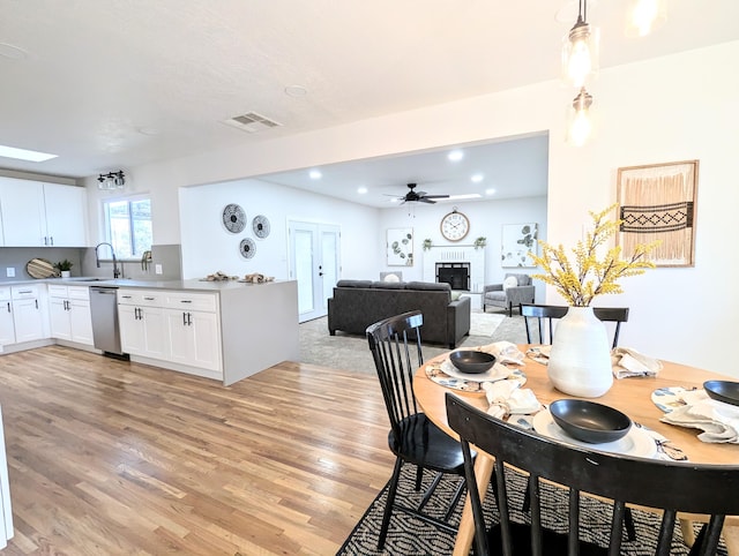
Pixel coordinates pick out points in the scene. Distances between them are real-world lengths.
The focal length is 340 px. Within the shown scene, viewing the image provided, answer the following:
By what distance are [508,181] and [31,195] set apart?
724 centimetres

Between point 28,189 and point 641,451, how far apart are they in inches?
263

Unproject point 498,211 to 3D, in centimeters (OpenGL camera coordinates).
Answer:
(306, 158, -816)

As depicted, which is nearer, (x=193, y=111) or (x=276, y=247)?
(x=193, y=111)

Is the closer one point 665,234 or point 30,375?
point 665,234

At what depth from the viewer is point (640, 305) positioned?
7.78ft

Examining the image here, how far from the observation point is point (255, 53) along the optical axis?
210 cm

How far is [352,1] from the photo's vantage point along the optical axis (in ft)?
5.49

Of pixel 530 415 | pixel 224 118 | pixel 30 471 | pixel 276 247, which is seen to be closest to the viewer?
pixel 530 415

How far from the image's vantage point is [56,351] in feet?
14.7

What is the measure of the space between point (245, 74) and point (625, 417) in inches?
107

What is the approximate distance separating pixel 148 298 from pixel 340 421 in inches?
102

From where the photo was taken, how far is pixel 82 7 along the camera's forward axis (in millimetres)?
1682

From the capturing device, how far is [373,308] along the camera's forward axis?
5141 mm

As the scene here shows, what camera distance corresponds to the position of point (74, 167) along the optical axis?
15.5ft

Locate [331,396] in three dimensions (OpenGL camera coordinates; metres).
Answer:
(-0.33, -1.05, -3.04)

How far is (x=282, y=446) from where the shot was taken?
225 cm

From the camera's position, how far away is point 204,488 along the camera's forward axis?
1.86m

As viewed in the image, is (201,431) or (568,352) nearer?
(568,352)

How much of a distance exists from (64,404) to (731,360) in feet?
16.2

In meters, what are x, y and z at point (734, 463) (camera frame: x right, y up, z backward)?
(0.88, -0.45, -0.83)

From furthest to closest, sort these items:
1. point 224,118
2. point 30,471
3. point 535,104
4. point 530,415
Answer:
point 224,118
point 535,104
point 30,471
point 530,415

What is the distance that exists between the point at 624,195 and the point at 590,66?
146 cm
